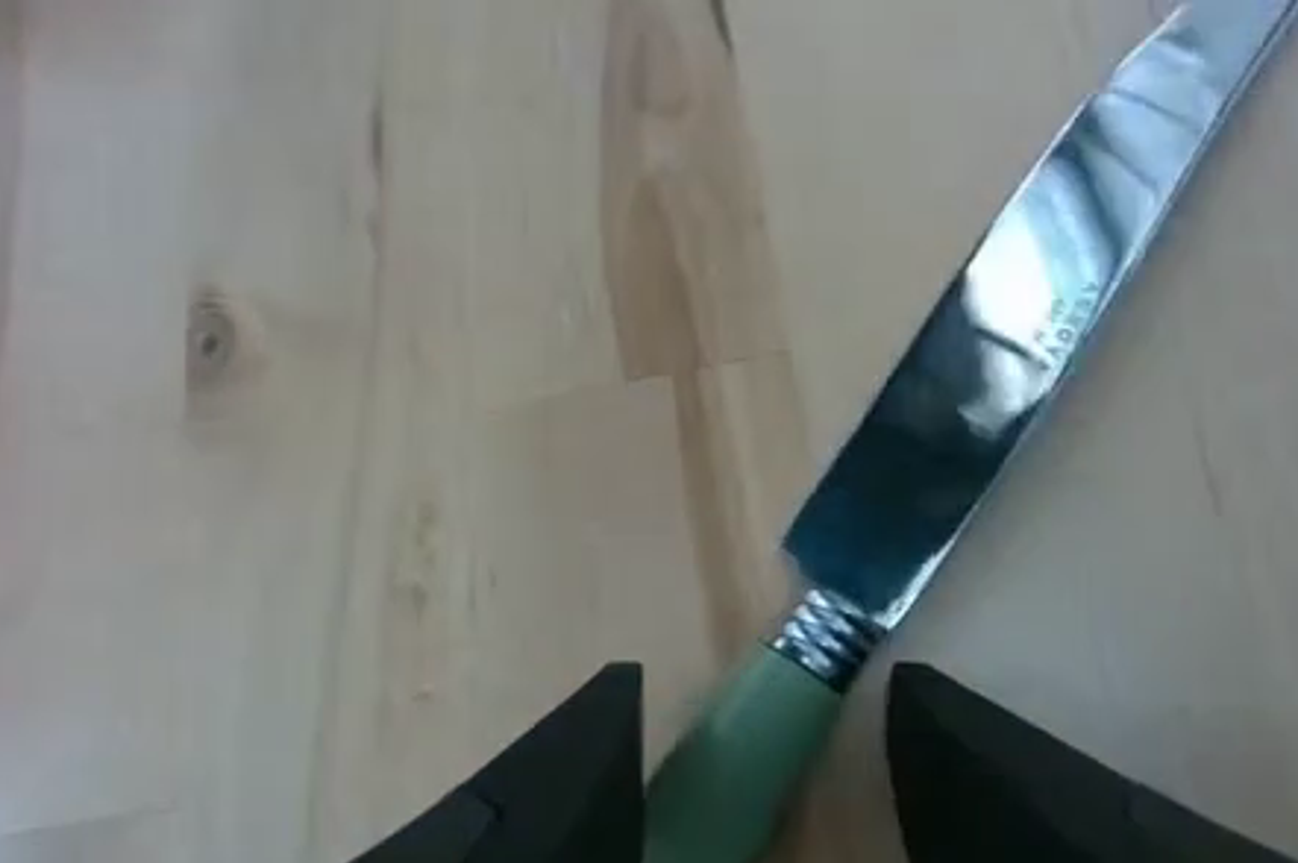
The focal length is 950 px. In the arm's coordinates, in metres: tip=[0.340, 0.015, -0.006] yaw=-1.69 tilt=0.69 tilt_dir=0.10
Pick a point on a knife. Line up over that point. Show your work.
Knife: at (914, 588)
Going straight down, the gripper lands at: (771, 703)
Offset right in the image ≈ 0.017 m
Offset up in the image ≈ 0.013 m
Image right, in the arm's axes = (cos(yaw), sin(yaw)) = (cos(-1.69), sin(-1.69)) = (-0.119, -0.993)
Image up, in the arm's axes = (-sin(yaw), cos(yaw)) = (0.993, -0.119)
Move = offset right × image right + offset up × image up = 0.017 × (-0.119, -0.993) + 0.013 × (0.993, -0.119) = (0.011, -0.018) m
New position = tip + move = (0.340, 0.015) + (0.011, -0.018) = (0.351, -0.003) m
Length of the move = √(0.011² + (-0.018)²) = 0.021 m
Lined up already (within 0.02 m)? 0.021 ≥ 0.02, so no
